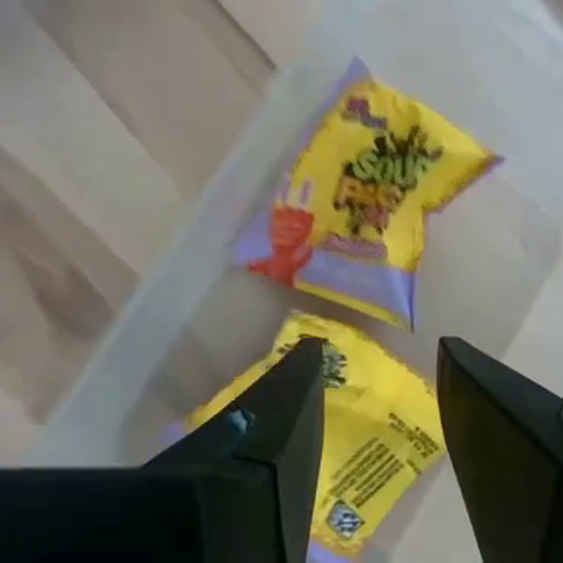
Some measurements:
[INFO] the yellow Sour Patch packet seen at (387, 161) vertical offset from gripper line, tool frame: 3.2cm up.
[INFO] camera range to the yellow Sour Patch packet seen at (387, 161): 16.8cm.
